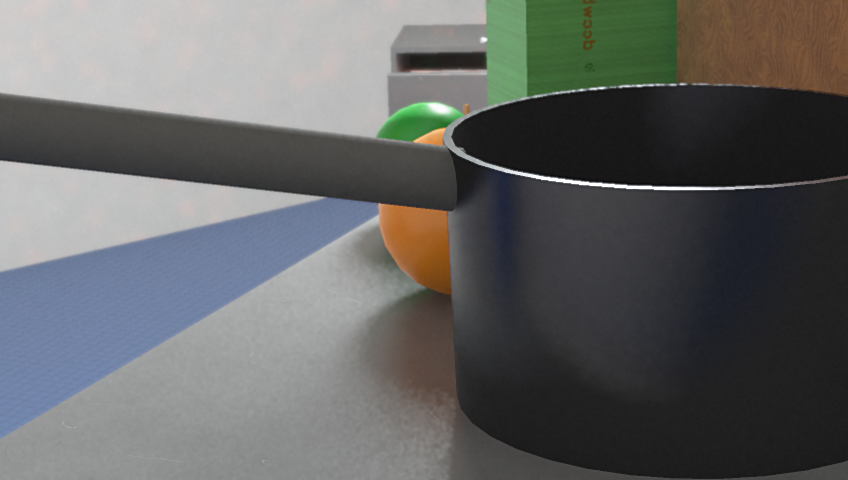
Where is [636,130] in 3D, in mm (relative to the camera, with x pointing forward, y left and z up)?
(723, -83, 43)

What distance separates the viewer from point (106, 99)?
3999 millimetres

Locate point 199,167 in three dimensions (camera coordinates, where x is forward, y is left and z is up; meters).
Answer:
(0.604, 0.073, 0.024)

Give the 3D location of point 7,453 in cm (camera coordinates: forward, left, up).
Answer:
(62.6, 14.1, -7.2)

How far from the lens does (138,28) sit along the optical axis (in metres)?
4.02

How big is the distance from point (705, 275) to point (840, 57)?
0.20 metres

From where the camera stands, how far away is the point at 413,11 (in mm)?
4506

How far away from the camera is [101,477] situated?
1.978 ft

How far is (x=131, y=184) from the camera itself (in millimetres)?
4080

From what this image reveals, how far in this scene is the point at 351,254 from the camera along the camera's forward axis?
0.85m

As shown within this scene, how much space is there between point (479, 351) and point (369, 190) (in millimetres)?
66

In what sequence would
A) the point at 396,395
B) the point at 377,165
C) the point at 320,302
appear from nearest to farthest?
the point at 377,165 → the point at 396,395 → the point at 320,302

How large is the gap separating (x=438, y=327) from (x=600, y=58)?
23.7 centimetres

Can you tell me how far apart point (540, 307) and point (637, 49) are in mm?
365

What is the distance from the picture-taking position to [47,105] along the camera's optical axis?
1.955 ft

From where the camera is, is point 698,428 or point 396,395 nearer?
point 698,428

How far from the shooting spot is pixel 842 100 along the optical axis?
27.12 inches

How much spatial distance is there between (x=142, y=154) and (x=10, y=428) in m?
2.52

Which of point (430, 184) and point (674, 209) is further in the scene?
point (430, 184)

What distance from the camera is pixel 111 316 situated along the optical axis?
358.7 centimetres

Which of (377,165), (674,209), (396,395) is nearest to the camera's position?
(674,209)

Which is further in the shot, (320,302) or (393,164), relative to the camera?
(320,302)

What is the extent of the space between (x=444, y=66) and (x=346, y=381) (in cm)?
160.3
